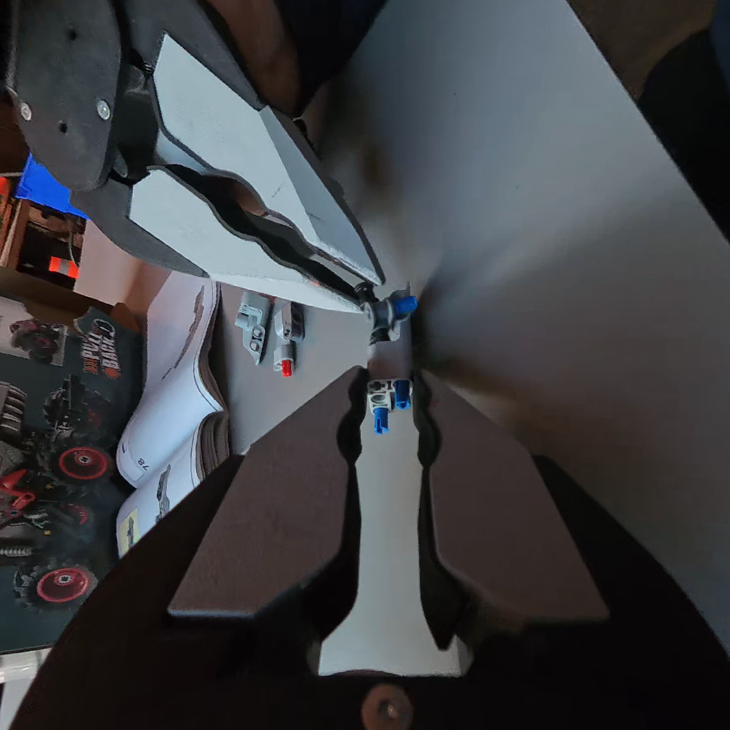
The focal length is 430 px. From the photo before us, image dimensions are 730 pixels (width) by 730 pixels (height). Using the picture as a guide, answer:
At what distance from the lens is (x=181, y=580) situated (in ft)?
0.220

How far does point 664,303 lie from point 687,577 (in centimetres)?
6.5

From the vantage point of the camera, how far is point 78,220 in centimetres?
499.3

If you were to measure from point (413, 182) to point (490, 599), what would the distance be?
0.174 m

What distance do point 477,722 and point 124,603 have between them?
0.053 m

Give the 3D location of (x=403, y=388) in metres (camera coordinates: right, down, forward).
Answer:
(0.013, 0.008, 0.138)

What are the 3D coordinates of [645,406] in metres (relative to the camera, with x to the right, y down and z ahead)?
(0.070, 0.011, 0.102)

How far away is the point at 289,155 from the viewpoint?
0.150m

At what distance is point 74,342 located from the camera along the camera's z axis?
1.231ft

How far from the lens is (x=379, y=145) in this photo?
220 millimetres

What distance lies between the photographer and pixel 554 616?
0.191 ft

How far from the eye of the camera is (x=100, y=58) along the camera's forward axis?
16.3cm

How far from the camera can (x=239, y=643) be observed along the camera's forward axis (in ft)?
0.193

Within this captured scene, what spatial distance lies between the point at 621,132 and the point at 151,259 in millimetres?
172

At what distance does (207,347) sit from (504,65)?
21.2 cm

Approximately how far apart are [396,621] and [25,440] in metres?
0.294

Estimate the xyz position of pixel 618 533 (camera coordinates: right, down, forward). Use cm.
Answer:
(4.6, 3.0, 7.1)

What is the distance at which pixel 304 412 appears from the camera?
0.358ft
